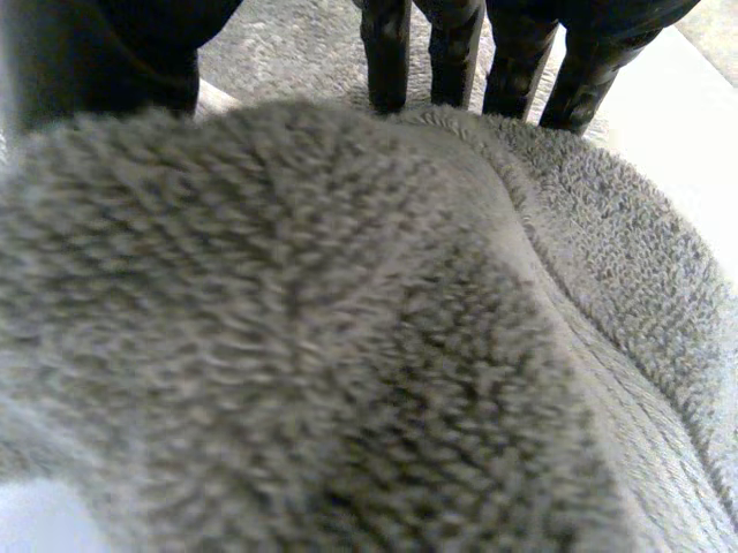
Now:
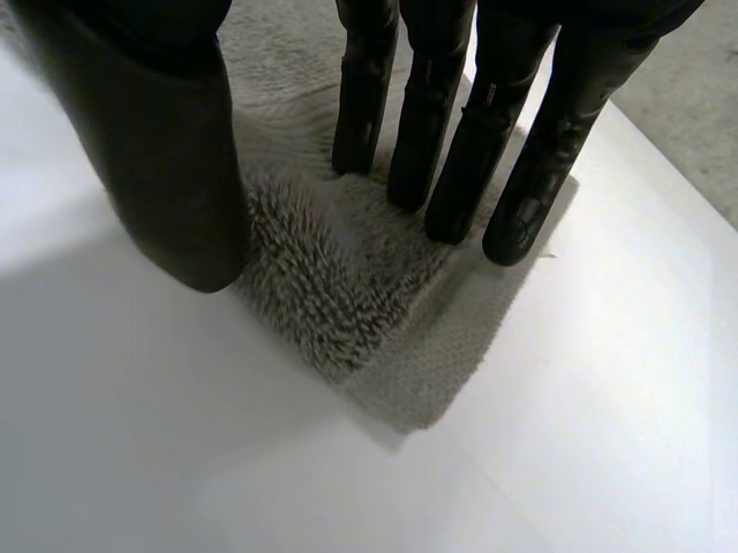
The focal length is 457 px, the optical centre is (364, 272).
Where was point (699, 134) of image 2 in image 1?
out of view
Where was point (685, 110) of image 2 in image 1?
out of view
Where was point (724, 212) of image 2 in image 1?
out of view
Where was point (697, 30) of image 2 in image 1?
out of view
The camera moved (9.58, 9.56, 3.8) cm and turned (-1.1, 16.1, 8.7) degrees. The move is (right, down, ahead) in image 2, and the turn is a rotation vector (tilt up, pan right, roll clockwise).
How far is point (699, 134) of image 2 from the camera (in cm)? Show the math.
Same point in image 1: out of view, so can't triangulate
Estimated depth ≈ 50.3 cm
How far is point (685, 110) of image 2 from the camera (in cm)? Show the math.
Same point in image 1: out of view, so can't triangulate
Estimated depth ≈ 50.2 cm
